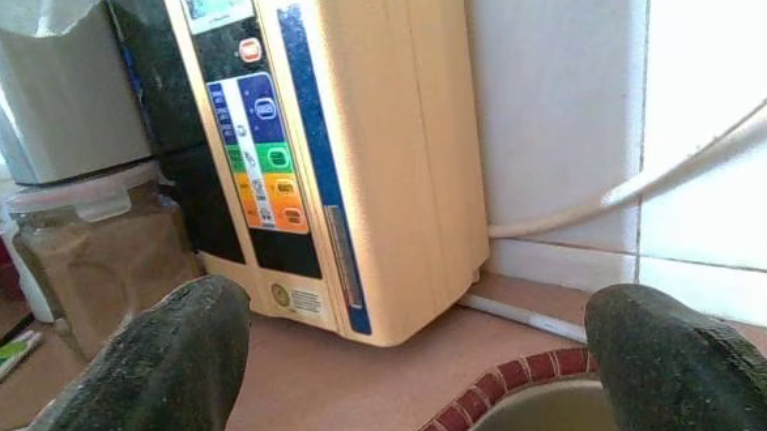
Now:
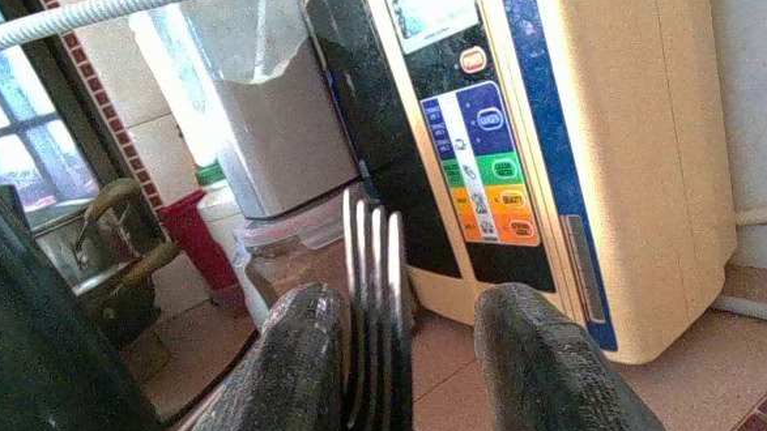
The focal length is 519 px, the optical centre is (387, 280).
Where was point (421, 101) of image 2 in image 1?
[207, 83]
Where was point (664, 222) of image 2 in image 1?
[413, 222]
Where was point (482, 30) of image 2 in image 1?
[257, 23]
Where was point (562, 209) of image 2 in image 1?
[325, 200]
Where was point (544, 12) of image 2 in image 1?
[305, 16]
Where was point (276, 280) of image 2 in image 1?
[43, 251]
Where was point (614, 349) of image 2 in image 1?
[369, 333]
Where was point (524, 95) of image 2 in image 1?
[292, 90]
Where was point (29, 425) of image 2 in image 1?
out of view
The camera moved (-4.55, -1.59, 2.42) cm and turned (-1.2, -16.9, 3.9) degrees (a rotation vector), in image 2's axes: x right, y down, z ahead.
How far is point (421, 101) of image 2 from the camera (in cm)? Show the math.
Match in image 1: (207, 83)
Lens distortion: small
Without the rotation = (207, 83) rotated by (1.2, 16.9, -3.9) degrees = (354, 89)
Disparity in x = 354 - 421 = -67 px
Pixels from centre = 354 - 387 = -33 px
Depth = (focal length * move right - pixels from centre * move ahead) / disparity = (519 * (-4.55) - (-33) * 2.42) / (-67) = (-2361.45 - (-79.86)) / (-67) = -2281.59 / (-67) = 34.1 cm
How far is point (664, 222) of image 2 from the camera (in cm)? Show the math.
Match in image 1: (413, 222)
Lens distortion: small
Without the rotation = (413, 222) rotated by (1.2, 16.9, -3.9) degrees = (569, 200)
Disparity in x = 569 - 664 = -95 px
Pixels from centre = 569 - 387 = 182 px
Depth = (focal length * move right - pixels from centre * move ahead) / disparity = (519 * (-4.55) - 182 * 2.42) / (-95) = (-2361.45 - 440.44) / (-95) = -2801.89 / (-95) = 29.5 cm
